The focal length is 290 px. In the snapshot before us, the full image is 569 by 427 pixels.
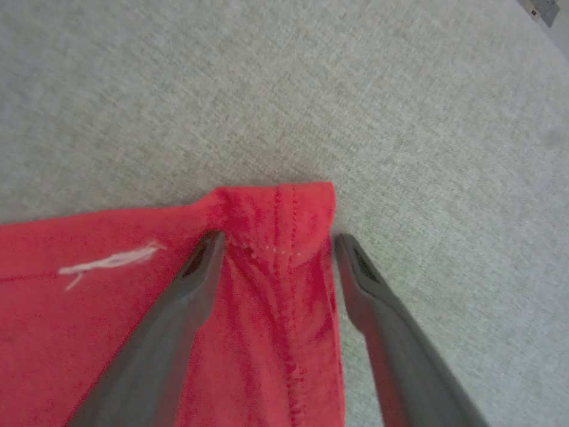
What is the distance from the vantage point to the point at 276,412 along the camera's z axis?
95 millimetres

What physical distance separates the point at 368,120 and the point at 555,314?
0.132 meters

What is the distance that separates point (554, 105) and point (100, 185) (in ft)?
0.605

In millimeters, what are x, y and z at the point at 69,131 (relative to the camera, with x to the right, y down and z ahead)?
(-61, -23, 77)

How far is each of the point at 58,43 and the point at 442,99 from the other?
12.6 centimetres

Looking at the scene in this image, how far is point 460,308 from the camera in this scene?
0.394ft

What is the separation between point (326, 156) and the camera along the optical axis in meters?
0.098

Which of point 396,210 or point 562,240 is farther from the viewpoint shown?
point 562,240

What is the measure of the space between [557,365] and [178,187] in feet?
0.634

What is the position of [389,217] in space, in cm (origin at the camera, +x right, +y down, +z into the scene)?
(3.8, 0.2, 10.7)

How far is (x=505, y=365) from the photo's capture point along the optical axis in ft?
0.431

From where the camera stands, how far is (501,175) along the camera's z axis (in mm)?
122

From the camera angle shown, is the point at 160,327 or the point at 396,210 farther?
the point at 396,210

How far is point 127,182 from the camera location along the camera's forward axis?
84 millimetres

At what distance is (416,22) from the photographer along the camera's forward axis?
106mm

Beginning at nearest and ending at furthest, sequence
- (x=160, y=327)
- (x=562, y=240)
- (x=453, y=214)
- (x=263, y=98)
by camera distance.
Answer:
(x=160, y=327) → (x=263, y=98) → (x=453, y=214) → (x=562, y=240)

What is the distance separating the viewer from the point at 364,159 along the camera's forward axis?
102 mm
